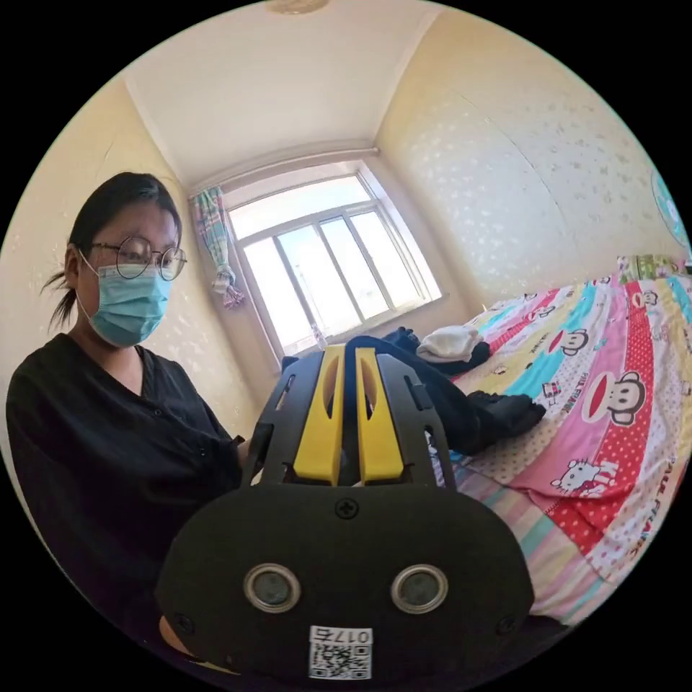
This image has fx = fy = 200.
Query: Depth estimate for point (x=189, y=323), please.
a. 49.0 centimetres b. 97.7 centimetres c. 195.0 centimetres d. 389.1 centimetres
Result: b. 97.7 centimetres
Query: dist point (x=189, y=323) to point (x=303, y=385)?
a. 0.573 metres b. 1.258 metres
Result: b. 1.258 metres
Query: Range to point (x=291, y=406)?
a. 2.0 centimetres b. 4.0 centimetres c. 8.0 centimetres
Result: c. 8.0 centimetres
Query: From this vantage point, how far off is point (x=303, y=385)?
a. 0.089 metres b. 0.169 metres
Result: a. 0.089 metres
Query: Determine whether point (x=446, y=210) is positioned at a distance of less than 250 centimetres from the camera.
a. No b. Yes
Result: b. Yes
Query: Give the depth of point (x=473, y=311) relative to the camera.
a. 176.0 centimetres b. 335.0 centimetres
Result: a. 176.0 centimetres
